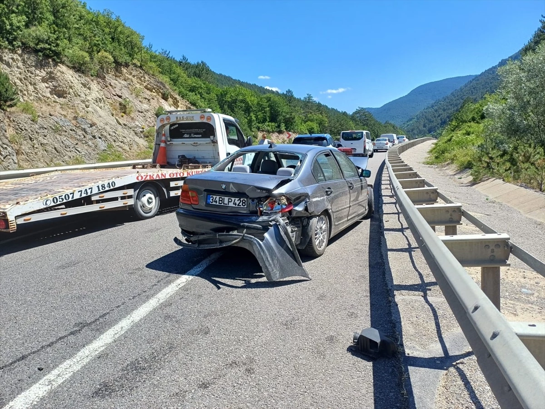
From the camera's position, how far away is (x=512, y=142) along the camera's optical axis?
14828mm

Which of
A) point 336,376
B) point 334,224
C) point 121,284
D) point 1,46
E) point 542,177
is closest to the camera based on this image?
point 336,376

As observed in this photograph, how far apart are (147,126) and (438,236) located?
25453 millimetres

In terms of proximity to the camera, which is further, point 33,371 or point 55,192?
point 55,192

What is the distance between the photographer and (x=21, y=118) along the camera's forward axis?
1791 cm

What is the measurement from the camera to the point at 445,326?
3510mm

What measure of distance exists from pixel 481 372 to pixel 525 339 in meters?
1.15

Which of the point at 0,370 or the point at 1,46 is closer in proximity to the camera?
the point at 0,370

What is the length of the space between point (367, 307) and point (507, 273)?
2.09 meters

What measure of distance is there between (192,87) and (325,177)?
45.0 m

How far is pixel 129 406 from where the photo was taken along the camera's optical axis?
2561 mm

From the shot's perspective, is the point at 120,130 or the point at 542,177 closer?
the point at 542,177

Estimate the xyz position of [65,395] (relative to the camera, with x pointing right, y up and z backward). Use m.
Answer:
(-1.41, -1.30, -2.69)

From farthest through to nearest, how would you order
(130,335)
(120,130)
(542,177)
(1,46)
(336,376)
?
(120,130) → (1,46) → (542,177) → (130,335) → (336,376)

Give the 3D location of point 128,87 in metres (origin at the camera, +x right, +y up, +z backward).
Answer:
(-10.02, 8.09, -27.42)

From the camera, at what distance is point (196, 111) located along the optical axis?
1040 cm

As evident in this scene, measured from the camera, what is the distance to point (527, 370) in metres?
1.54

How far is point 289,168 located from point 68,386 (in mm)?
3616

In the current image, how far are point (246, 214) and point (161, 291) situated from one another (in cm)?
135

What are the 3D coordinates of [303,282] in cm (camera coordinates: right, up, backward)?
(37, -94, -472)

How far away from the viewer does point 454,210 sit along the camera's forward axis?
4.84 m

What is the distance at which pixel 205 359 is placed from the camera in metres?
3.08

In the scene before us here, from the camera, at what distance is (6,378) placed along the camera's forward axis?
9.57ft
